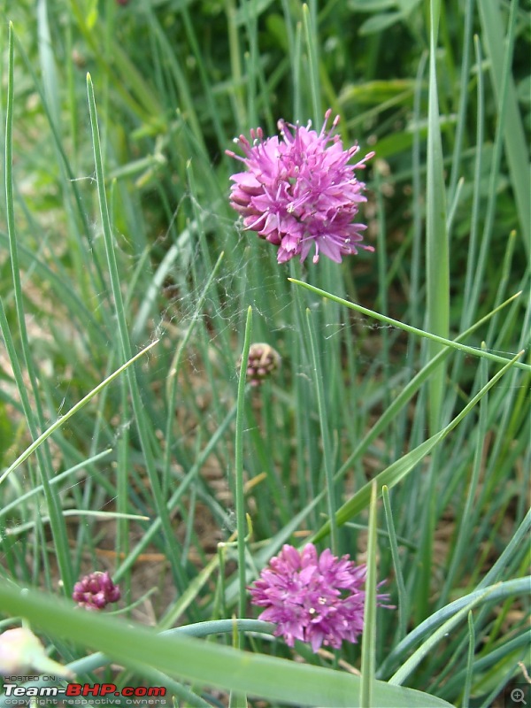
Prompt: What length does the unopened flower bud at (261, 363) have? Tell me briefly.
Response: Best guess, 1.4 centimeters.

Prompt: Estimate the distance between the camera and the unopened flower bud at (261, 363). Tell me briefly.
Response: 33.1 centimeters from the camera.

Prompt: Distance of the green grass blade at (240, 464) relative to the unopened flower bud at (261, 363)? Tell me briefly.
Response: That's roughly 7.0 centimeters.

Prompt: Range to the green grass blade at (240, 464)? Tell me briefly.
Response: 26.6 centimeters, roughly.

